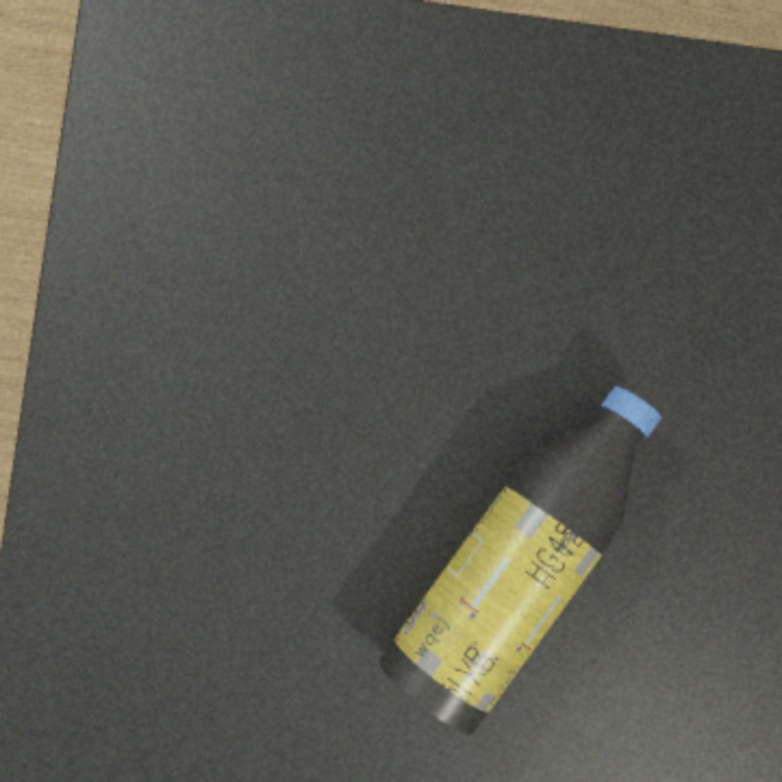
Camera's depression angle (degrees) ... 87
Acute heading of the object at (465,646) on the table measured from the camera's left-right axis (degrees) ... 54
